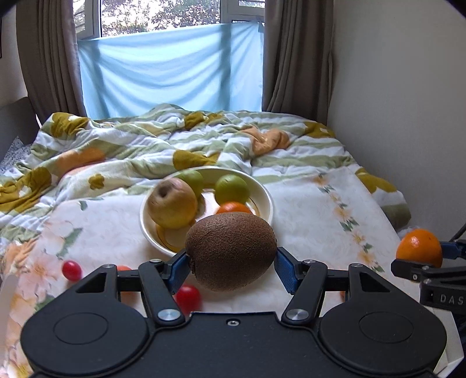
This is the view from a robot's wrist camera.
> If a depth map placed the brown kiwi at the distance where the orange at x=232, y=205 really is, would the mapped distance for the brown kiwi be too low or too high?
too high
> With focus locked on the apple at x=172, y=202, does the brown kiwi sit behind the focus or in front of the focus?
in front of the focus
